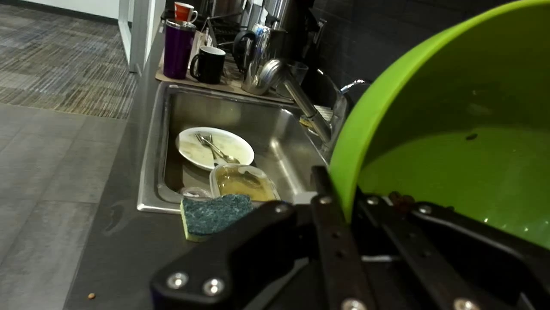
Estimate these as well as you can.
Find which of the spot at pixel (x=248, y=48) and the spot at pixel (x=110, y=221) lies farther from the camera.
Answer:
The spot at pixel (x=248, y=48), by depth.
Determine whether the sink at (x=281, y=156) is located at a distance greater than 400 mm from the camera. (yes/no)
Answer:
Yes.
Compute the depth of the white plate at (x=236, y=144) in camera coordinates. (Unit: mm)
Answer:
The camera is 924 mm from the white plate at (x=236, y=144).
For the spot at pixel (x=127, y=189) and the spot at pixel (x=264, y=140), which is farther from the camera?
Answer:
The spot at pixel (x=264, y=140) lies farther out.
